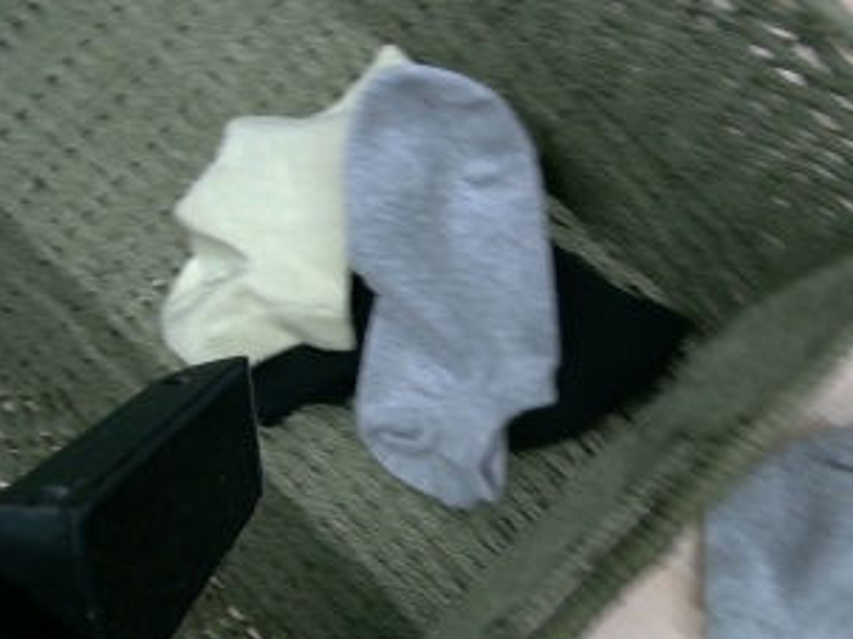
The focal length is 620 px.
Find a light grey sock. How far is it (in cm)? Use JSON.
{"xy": [450, 258], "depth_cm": 20.9}
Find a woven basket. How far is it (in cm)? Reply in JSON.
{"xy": [775, 176], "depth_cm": 20.4}
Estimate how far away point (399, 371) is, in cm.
23.2
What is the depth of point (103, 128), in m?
0.27
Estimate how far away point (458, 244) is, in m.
0.21
